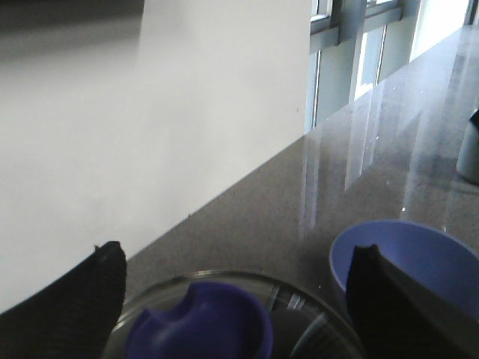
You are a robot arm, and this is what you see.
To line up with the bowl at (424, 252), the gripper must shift right.
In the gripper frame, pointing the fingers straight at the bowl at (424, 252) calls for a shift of 20.8 centimetres to the right and 16.4 centimetres down.
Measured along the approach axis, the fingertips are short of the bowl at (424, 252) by 25.2 centimetres.
